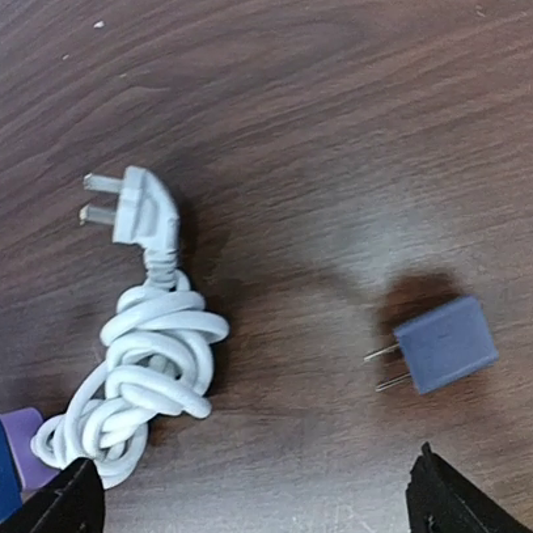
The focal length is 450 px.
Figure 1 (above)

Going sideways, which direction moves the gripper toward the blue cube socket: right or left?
Right.
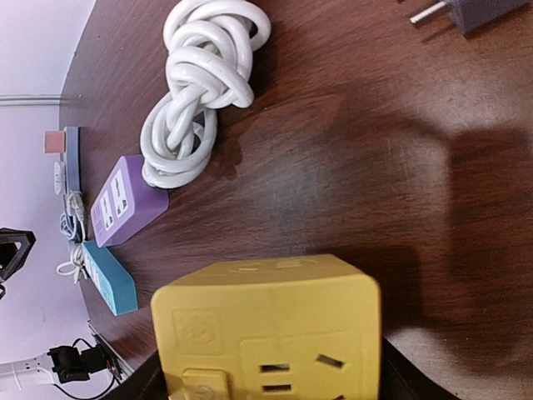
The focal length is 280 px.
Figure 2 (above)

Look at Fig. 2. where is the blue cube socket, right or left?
Left.
